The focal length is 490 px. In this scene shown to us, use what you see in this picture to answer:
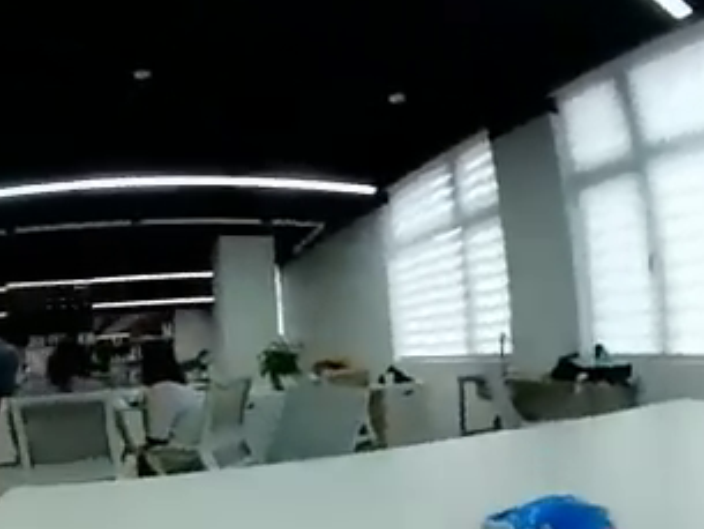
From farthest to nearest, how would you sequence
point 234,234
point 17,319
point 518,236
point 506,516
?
point 234,234
point 518,236
point 17,319
point 506,516

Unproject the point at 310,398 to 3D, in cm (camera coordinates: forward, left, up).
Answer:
(139.6, 12.3, -39.4)

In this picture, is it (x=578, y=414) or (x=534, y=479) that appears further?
(x=578, y=414)

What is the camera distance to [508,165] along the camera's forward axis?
11.947 feet

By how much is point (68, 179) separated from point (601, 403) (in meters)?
4.484

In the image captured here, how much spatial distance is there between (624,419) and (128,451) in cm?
185.0

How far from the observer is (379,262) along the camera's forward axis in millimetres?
5542

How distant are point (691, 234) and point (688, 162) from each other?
400 millimetres

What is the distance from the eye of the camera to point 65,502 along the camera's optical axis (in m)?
0.696

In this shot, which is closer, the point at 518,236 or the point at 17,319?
the point at 17,319

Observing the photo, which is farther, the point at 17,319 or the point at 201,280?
the point at 201,280

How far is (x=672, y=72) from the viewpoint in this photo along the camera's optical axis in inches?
87.78

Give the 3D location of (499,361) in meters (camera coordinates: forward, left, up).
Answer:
(3.512, -1.123, -0.695)

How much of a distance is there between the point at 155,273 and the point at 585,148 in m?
4.749

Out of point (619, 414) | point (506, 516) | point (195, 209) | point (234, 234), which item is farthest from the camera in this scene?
point (234, 234)

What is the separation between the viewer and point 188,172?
14.459ft

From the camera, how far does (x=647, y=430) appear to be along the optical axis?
3.560ft

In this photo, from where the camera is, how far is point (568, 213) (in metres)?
3.015

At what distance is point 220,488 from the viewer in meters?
0.818

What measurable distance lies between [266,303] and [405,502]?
17.734ft

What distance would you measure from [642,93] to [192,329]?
5.130 metres

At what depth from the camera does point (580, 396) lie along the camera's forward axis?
233.4 centimetres

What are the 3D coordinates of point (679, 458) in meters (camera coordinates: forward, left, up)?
(0.772, -0.683, -0.345)
